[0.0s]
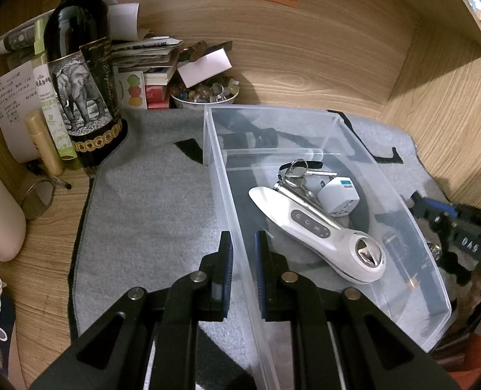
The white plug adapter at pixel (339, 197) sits 18.8 cm from the camera.
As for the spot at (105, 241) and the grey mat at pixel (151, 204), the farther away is the grey mat at pixel (151, 204).
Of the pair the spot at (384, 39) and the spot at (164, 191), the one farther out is the spot at (384, 39).
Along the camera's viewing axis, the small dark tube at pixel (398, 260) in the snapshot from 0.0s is 14.6 cm out.
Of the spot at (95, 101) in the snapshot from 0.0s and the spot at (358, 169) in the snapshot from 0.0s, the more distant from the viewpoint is the spot at (358, 169) in the snapshot from 0.0s.
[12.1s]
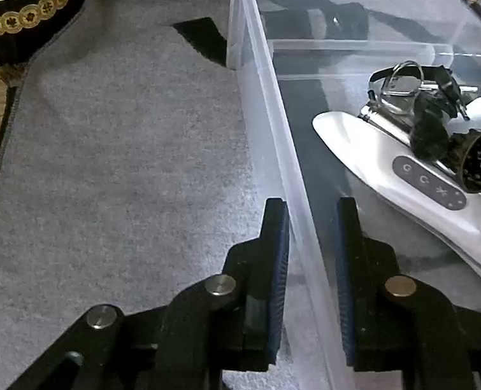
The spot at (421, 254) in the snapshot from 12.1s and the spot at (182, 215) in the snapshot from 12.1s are 11.6 cm apart.
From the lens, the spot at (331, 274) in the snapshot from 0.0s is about 16.9 cm away.
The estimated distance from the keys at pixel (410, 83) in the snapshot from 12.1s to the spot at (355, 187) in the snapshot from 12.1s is 6.7 cm.
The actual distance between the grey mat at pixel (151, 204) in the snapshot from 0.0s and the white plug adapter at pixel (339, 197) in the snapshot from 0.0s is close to 18.8 cm.
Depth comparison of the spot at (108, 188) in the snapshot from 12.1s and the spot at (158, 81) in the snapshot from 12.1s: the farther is the spot at (158, 81) in the snapshot from 12.1s.
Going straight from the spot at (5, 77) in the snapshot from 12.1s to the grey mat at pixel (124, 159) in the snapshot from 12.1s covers 10.9 cm.
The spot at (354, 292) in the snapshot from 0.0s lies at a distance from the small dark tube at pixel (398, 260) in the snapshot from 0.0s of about 13.7 cm.
